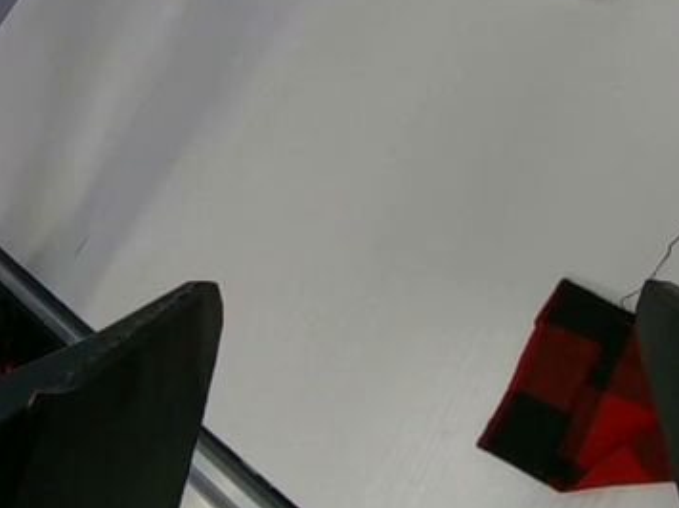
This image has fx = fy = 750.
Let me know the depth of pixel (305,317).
49 centimetres
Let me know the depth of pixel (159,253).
57 centimetres
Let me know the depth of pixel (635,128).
41 centimetres
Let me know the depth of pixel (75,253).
62 centimetres
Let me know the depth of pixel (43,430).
9 centimetres
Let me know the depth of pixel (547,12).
46 centimetres
